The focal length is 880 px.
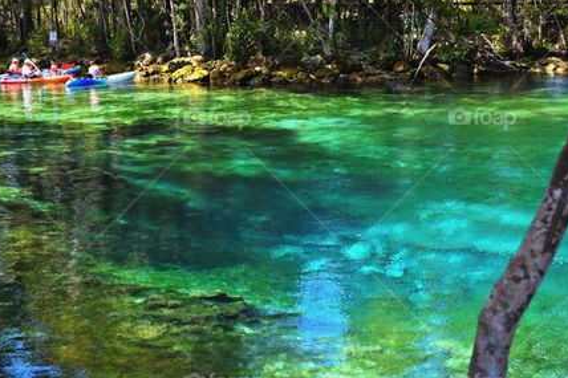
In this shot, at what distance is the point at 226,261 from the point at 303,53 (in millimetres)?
22981

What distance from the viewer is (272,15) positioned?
3600 centimetres

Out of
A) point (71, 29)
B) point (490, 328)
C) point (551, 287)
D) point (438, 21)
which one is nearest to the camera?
point (490, 328)

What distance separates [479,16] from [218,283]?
716cm

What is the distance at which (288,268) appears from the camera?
1091cm

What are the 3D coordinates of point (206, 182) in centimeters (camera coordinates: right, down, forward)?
(-140, -12, 1584)

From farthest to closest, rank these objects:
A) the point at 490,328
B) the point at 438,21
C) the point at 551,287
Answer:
the point at 551,287, the point at 438,21, the point at 490,328

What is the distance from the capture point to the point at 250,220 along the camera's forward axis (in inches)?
520

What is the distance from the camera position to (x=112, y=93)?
30.5 meters

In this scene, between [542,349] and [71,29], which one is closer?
[542,349]

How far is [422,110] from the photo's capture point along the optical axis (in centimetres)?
2463

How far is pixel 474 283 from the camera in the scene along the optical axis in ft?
34.6

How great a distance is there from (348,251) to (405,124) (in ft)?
36.1

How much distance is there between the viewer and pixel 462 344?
8.64m

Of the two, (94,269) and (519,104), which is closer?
(94,269)

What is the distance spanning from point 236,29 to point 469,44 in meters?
30.2

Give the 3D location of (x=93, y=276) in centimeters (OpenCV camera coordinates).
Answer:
(-228, 105, 1044)

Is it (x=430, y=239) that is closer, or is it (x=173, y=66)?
(x=430, y=239)

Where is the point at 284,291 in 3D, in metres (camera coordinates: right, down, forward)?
(-0.01, 1.14, 10.07)

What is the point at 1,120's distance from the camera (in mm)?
24624

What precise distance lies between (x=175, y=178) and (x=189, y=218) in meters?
2.97

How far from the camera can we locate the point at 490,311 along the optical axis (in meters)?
3.18

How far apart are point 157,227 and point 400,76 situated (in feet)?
66.4
